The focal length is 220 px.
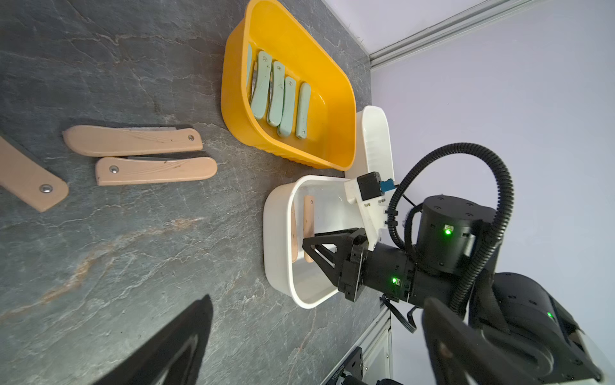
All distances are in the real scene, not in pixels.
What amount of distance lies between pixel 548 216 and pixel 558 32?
375 mm

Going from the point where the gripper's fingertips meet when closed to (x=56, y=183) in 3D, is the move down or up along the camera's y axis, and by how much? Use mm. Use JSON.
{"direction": "up", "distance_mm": 55}

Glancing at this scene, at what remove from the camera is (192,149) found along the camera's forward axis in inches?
9.02

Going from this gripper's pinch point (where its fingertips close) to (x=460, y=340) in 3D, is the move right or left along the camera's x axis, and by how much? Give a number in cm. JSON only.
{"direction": "right", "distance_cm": 4.9}

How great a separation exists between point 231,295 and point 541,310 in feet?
0.97

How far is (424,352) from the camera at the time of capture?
63.8 centimetres

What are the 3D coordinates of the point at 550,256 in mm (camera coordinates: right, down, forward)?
(538, 139, 482)

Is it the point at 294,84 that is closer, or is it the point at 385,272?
the point at 385,272

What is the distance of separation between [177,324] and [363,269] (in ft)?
0.69

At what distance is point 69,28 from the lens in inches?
6.62

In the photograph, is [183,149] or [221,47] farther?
[221,47]

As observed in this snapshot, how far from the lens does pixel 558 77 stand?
1.538ft

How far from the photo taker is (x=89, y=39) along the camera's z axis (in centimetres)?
17.7

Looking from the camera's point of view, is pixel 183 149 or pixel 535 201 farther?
pixel 535 201

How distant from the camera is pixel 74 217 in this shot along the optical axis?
0.544 ft

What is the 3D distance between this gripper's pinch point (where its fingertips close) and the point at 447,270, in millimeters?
167

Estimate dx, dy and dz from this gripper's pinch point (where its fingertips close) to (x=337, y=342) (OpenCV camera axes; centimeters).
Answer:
(5.5, 24.3, 34.8)

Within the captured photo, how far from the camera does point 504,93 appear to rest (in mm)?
524

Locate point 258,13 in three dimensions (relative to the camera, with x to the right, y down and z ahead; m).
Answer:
(-0.061, -0.195, 0.255)

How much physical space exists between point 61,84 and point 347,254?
290 millimetres

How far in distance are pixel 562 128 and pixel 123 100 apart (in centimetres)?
76.6

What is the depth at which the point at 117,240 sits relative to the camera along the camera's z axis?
185mm

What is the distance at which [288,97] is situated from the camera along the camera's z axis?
345 millimetres

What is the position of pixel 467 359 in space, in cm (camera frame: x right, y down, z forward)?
(5.0, 5.0, 6.8)

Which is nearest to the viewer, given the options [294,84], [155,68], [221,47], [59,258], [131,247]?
[59,258]

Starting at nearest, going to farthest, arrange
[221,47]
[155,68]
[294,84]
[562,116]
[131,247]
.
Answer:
[131,247] < [155,68] < [221,47] < [294,84] < [562,116]

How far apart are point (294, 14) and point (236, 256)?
0.40 meters
